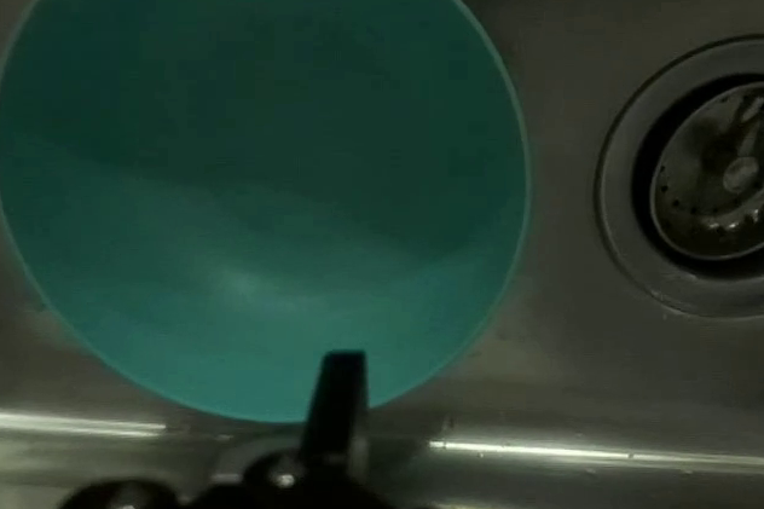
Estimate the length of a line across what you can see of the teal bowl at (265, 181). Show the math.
Physical size ≈ 17.3 cm
Edge pixels: (2, 211), (517, 105)
Apparent size = √((517 − 2)² + (211 − 105)²) = 526 px
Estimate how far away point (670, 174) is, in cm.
35.8
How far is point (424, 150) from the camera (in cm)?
33.3
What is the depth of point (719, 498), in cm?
37.5
